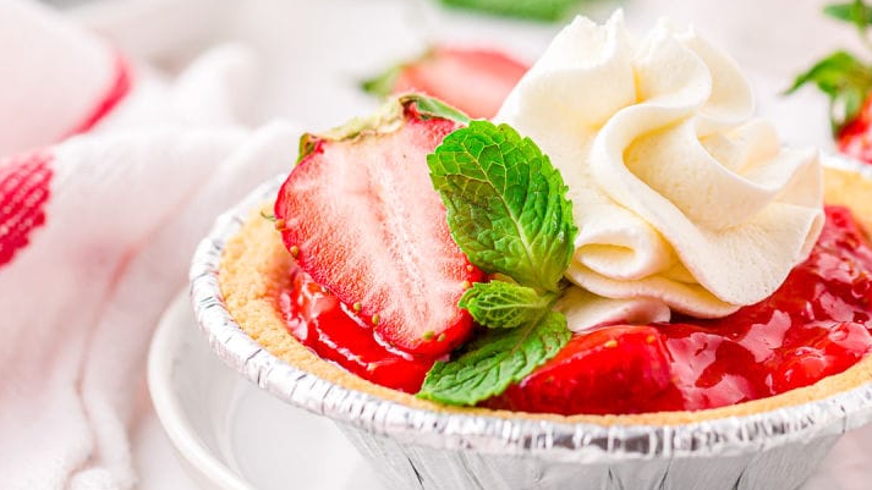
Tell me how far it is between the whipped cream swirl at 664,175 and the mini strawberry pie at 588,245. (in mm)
13 millimetres.
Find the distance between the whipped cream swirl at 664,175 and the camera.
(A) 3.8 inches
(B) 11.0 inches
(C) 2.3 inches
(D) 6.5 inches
B
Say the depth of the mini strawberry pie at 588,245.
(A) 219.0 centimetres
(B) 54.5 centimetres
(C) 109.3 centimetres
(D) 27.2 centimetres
D
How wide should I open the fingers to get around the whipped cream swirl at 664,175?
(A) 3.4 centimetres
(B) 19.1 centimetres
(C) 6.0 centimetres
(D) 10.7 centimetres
A
